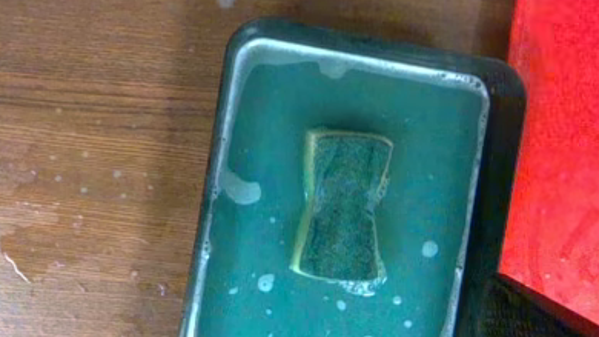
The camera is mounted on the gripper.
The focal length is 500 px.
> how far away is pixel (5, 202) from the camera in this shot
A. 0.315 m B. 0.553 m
A. 0.315 m
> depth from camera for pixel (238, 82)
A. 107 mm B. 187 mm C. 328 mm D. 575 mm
C. 328 mm
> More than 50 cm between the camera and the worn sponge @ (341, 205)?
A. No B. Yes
A. No
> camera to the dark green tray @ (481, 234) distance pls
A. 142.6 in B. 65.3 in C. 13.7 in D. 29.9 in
C. 13.7 in
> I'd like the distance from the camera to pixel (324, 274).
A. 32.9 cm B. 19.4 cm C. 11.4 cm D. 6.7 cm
A. 32.9 cm
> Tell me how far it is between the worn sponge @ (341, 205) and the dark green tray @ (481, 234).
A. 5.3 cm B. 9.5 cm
B. 9.5 cm
